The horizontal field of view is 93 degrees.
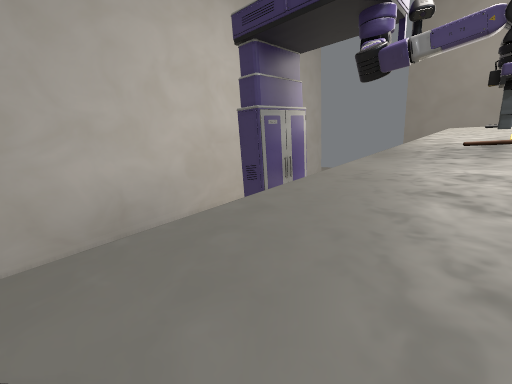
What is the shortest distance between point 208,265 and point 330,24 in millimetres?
1380

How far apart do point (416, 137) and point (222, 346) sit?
4.150m

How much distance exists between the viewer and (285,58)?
1457mm

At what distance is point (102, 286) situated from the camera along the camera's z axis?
136mm

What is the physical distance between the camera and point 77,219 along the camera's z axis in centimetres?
184.3

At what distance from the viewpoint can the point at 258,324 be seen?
0.102 m

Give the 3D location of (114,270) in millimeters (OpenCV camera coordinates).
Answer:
(-89, 49, 152)

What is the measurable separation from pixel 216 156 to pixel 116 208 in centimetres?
114.9

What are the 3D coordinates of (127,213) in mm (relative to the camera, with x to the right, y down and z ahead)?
(-1118, 187, 2105)

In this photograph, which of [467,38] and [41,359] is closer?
[41,359]

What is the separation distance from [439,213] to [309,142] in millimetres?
4137

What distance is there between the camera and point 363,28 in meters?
1.053

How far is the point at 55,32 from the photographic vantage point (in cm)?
163.2

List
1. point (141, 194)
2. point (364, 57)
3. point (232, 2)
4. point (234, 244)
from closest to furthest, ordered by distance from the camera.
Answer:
point (234, 244) → point (364, 57) → point (141, 194) → point (232, 2)

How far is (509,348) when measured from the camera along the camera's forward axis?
0.084 m

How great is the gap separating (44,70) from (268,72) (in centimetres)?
150.8

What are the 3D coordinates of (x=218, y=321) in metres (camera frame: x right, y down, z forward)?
(-0.016, 0.056, 0.105)

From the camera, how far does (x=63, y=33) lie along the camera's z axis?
166.2 centimetres

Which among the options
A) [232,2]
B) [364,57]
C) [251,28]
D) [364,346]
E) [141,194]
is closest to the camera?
[364,346]

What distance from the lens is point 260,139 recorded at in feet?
4.448

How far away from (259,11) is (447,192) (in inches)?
50.12

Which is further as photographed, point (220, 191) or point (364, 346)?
point (220, 191)

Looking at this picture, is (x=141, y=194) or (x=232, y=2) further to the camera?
(x=232, y=2)
